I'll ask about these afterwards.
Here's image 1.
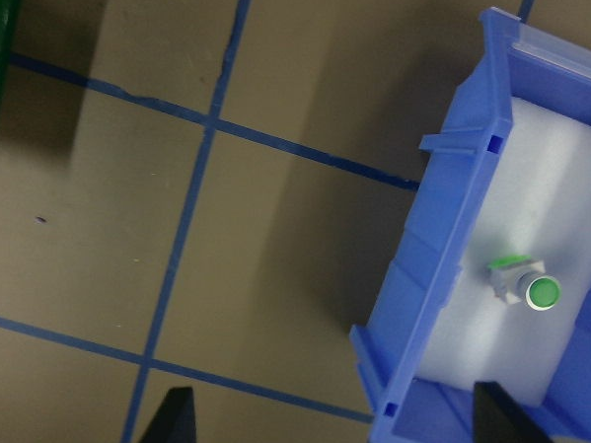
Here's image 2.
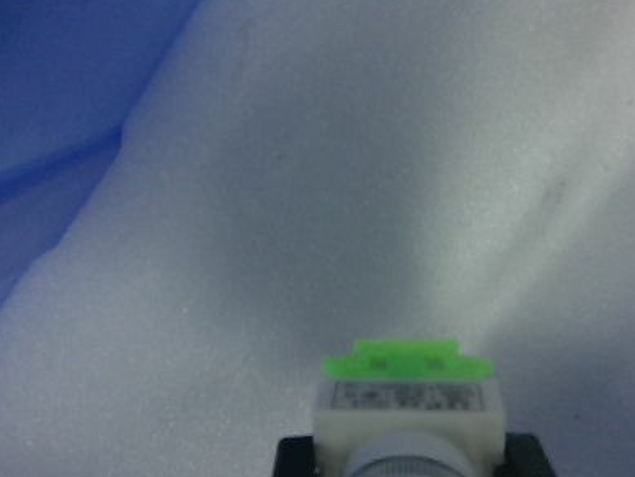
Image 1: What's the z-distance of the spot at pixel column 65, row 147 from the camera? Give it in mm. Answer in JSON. {"value_mm": 409}
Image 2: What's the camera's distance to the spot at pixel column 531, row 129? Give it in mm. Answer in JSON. {"value_mm": 210}
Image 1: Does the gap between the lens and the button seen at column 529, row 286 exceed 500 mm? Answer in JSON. {"value": false}
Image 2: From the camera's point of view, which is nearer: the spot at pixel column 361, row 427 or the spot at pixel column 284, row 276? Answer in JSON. {"value": "spot at pixel column 361, row 427"}
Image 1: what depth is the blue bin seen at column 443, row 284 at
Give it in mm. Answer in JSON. {"value_mm": 308}
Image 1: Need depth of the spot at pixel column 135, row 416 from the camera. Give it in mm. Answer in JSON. {"value_mm": 458}
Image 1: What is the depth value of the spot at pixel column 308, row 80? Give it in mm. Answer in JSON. {"value_mm": 406}
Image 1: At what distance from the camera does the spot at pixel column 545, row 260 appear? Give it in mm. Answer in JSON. {"value_mm": 436}
